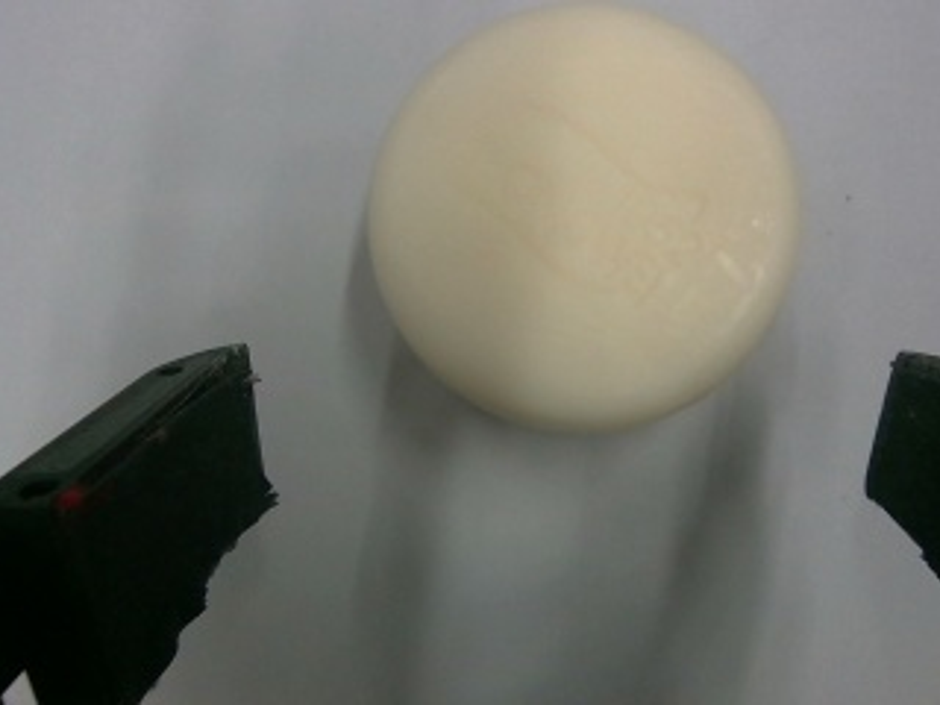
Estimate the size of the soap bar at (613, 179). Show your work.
Real span ≈ 6.3 cm
Endpoints: (449, 386), (715, 53)
Apparent span = √((715 − 449)² + (386 − 53)²) = 426 px
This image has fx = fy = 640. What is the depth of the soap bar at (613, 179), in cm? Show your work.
Depth = focal length × real span / apparent span = 640 × 6.3 / 426 = 9.5 cm
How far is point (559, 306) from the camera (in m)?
0.091
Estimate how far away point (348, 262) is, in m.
0.132
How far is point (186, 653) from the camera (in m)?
0.129
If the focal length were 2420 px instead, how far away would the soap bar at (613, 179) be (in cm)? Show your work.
Depth = focal length × real span / apparent span = 2420 × 6.3 / 426 = 35.8 cm
